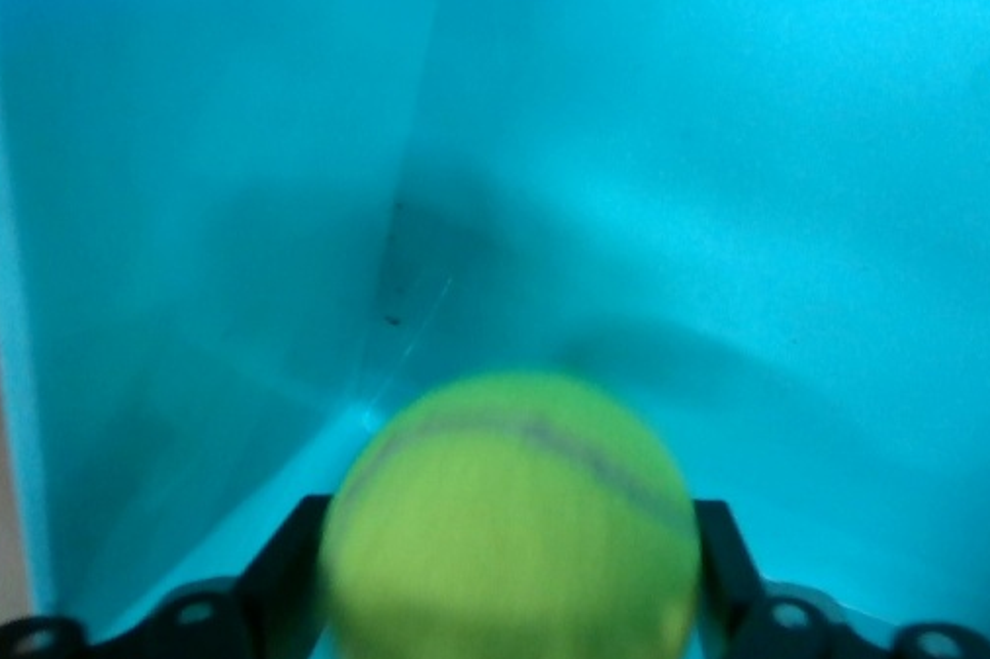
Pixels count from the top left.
### Give me the fingertip distance to the ball located at (x=511, y=546). Use cm. Round it. Number only.
3

